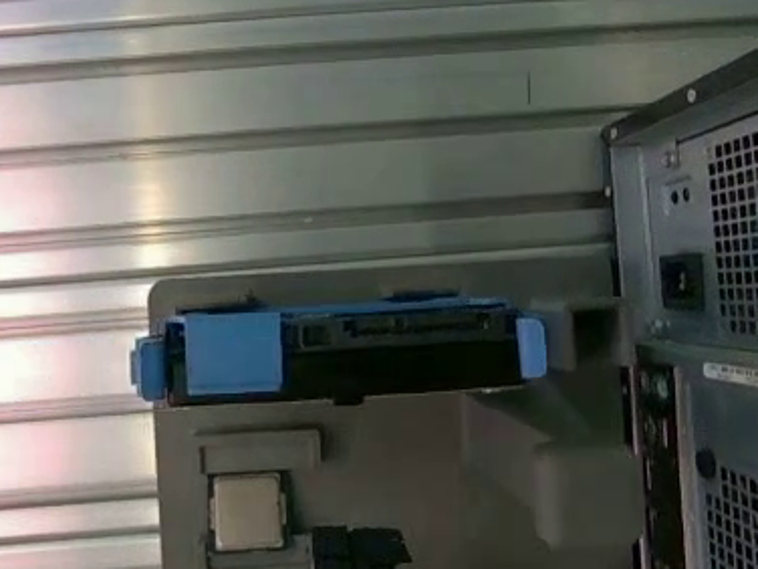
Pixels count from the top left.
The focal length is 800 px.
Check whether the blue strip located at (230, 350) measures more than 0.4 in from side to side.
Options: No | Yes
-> Yes
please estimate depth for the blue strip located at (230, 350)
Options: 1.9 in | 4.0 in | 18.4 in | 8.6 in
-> 8.6 in
